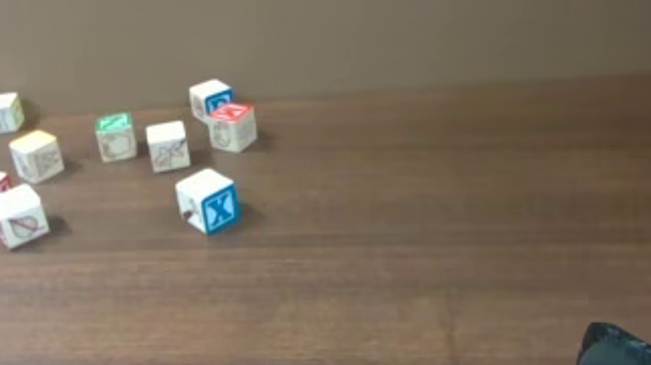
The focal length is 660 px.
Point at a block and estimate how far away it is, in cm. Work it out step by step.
Pixel: (206, 192)
Edges: (196, 175), (222, 228)
Apparent span = sqrt((222 - 196)**2 + (228 - 175)**2) = 59 px
Real span ~ 4.1 cm
Distance = focal length * real span / apparent span = 660 * 4.1 / 59 = 45.9 cm
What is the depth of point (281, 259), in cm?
41.9
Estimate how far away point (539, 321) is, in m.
0.35
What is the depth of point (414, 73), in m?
0.63
